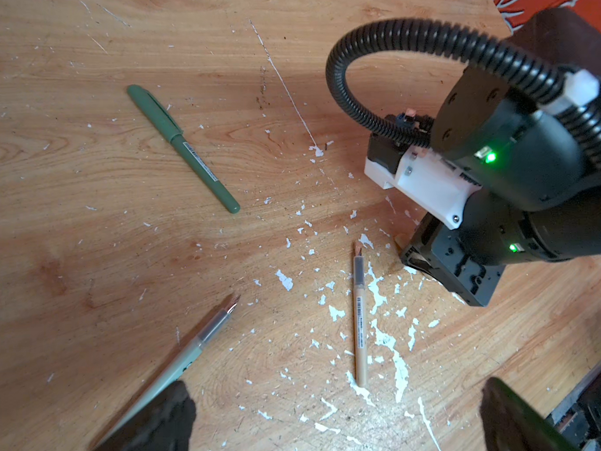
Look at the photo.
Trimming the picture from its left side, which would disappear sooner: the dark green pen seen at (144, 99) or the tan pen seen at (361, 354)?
the dark green pen

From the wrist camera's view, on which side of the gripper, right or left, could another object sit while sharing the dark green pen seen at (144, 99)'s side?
left

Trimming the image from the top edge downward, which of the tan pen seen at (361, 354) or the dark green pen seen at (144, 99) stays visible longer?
the tan pen

